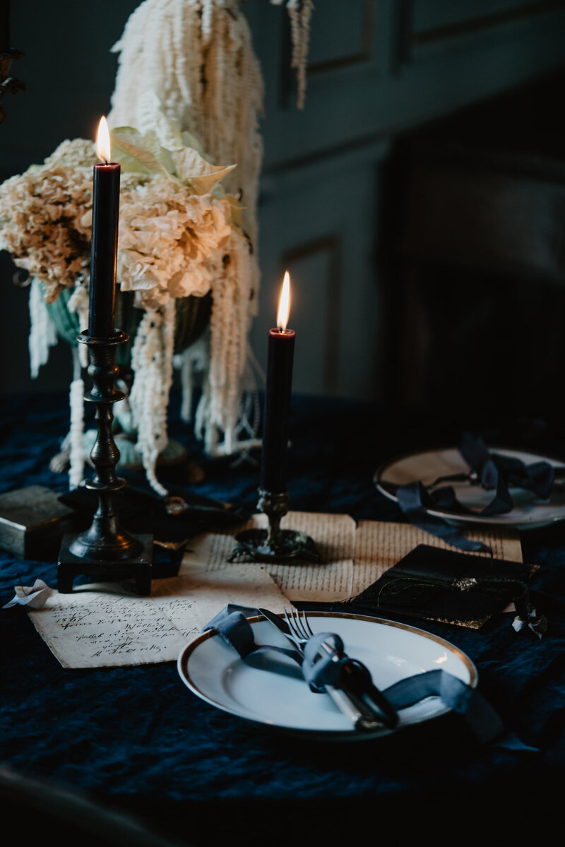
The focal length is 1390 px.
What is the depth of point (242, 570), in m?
1.526
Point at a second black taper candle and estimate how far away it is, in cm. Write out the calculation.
Position in the image: (103, 241)
Opposite edges: (102, 336), (105, 121)
Apparent size = sqrt((105 - 102)**2 + (336 - 121)**2) = 215 px
Actual size ~ 20.8 cm
Distance from the camera = focal length * actual size / apparent size = 1390 * 20.8 / 215 = 134.5 cm
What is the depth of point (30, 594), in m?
1.437
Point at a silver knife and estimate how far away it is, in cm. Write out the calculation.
Position in the image: (335, 694)
Opposite edges: (263, 609), (373, 729)
Apparent size = sqrt((373 - 263)**2 + (729 - 609)**2) = 163 px
Actual size ~ 14.0 cm
Distance from the camera = focal length * actual size / apparent size = 1390 * 14.0 / 163 = 119.4 cm
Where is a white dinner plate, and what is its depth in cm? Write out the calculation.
Position in the image: (292, 690)
Opposite edges: (185, 682), (472, 665)
Apparent size = sqrt((472 - 185)**2 + (682 - 665)**2) = 288 px
Actual size ~ 26.3 cm
Distance from the camera = focal length * actual size / apparent size = 1390 * 26.3 / 288 = 126.9 cm
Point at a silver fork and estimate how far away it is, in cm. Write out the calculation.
Position in the image: (334, 693)
Opposite edges: (286, 609), (369, 729)
Apparent size = sqrt((369 - 286)**2 + (729 - 609)**2) = 146 px
Actual size ~ 12.7 cm
Distance from the camera = focal length * actual size / apparent size = 1390 * 12.7 / 146 = 120.9 cm
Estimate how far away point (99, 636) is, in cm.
136.4
